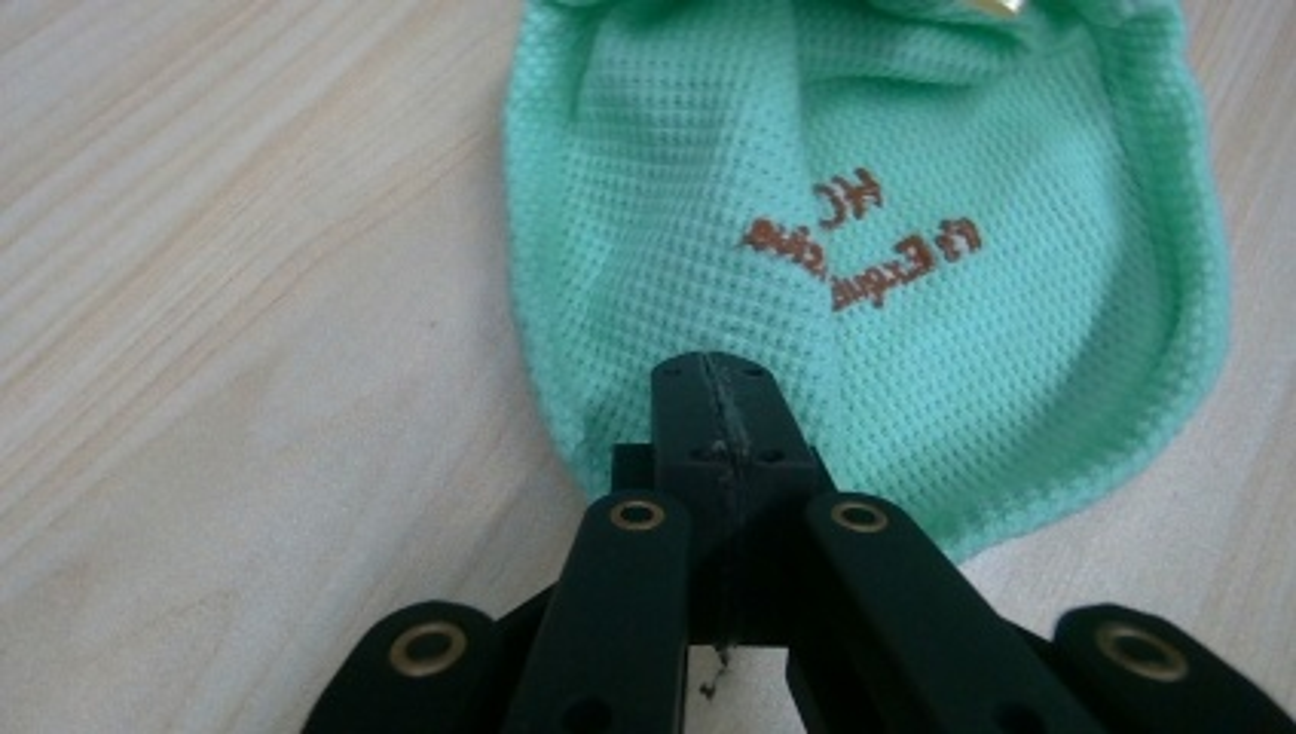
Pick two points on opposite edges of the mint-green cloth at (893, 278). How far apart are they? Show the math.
Real size ≈ 13.1 cm
Edges: (511, 278), (1224, 278)
Apparent size = 1224 − 511 = 713 px
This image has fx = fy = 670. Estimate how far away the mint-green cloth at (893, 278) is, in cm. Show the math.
Depth = focal length × real size ÷ apparent size = 670 × 13.1 ÷ 713 = 12.3 cm
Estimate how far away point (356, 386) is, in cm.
11.3
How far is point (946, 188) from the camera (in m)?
0.115
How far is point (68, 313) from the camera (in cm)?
11.4
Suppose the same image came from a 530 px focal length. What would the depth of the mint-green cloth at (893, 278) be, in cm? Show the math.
Depth = focal length × real size ÷ apparent size = 530 × 13.1 ÷ 713 = 9.7 cm
